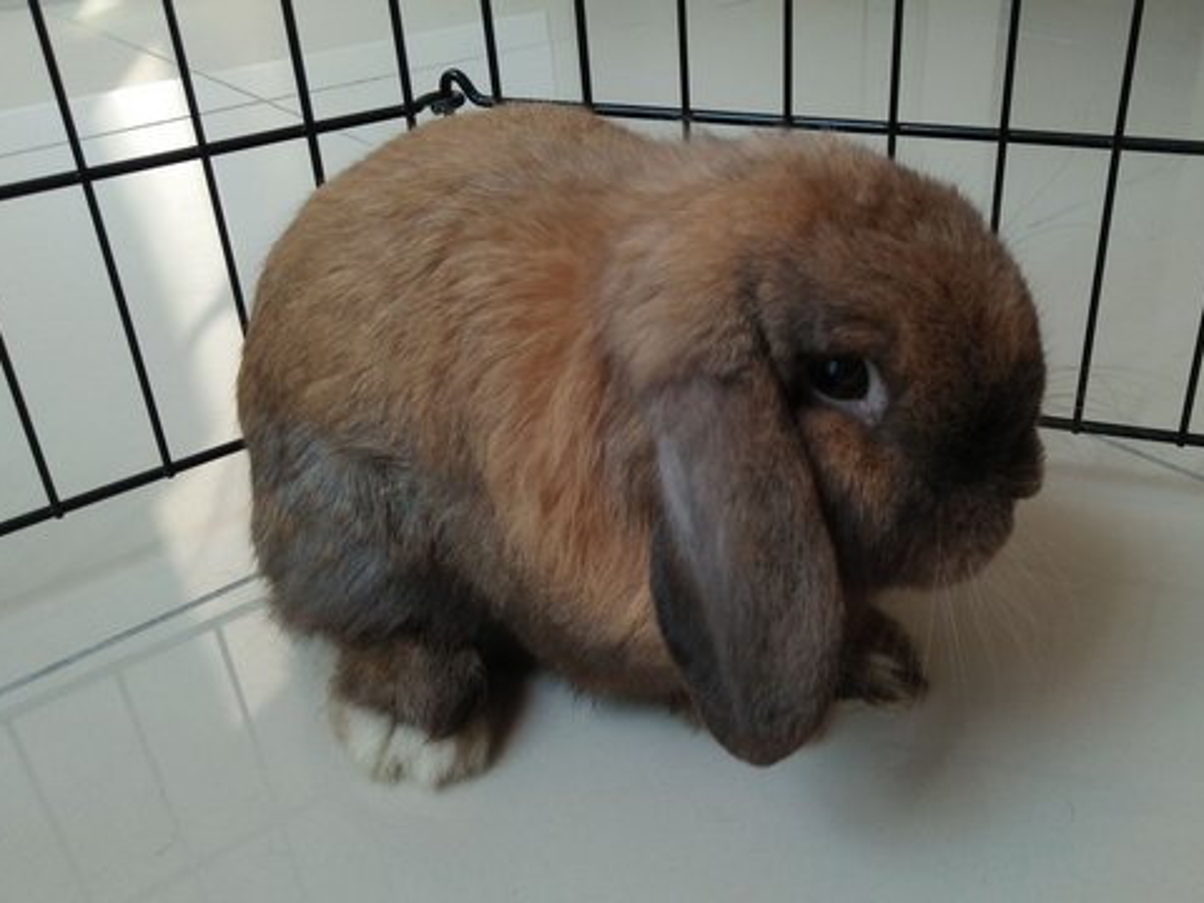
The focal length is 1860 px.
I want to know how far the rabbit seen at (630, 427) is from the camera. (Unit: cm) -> 58 centimeters
